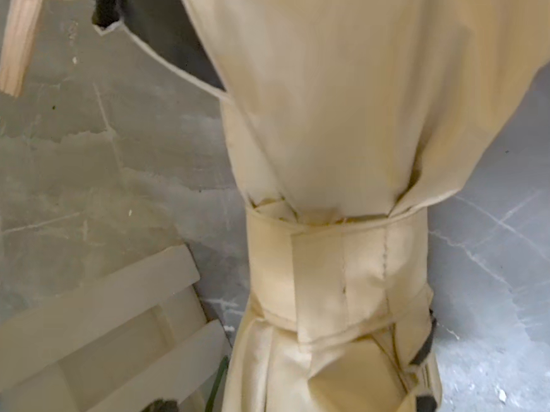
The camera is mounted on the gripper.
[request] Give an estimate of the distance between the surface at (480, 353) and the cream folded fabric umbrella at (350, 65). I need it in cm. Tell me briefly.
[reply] I'd say 11.9 cm.
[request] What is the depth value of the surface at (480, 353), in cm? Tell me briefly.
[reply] It's roughly 15.3 cm from the lens.
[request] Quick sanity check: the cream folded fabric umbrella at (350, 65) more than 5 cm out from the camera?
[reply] Yes
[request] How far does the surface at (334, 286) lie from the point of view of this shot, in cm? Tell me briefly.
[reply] Maybe 11.2 cm.
